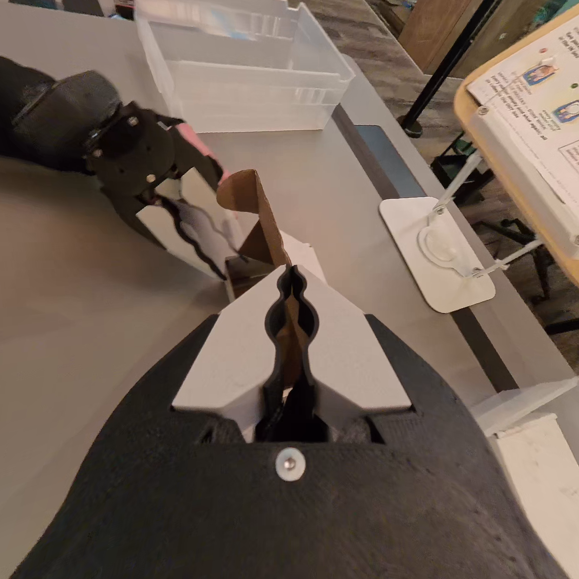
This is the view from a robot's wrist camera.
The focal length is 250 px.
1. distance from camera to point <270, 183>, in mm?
407mm
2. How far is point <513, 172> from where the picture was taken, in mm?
292mm
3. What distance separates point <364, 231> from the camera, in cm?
42.2cm
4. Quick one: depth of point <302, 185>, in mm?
426mm
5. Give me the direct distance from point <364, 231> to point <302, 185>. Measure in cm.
13.1cm
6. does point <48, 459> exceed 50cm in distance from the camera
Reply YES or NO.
NO
